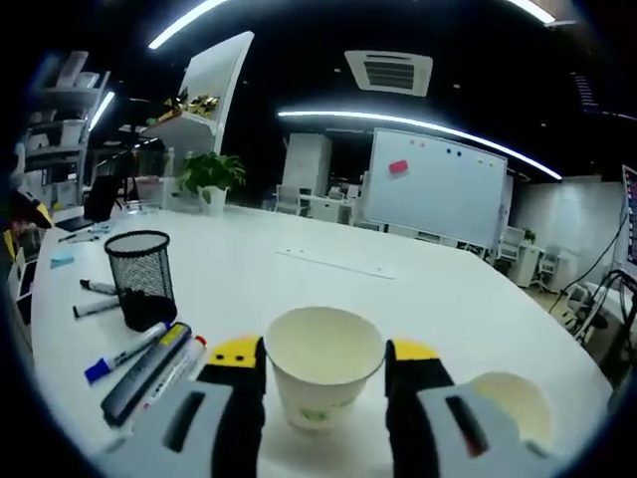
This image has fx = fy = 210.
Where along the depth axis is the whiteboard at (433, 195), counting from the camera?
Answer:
~110.7 cm
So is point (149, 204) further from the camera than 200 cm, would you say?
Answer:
no
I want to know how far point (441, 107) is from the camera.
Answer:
~255.9 cm
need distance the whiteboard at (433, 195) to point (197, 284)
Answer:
~121.6 cm
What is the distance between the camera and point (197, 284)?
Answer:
~28.8 cm
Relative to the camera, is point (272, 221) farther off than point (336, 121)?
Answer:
no
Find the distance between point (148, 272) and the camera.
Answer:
~15.1 cm
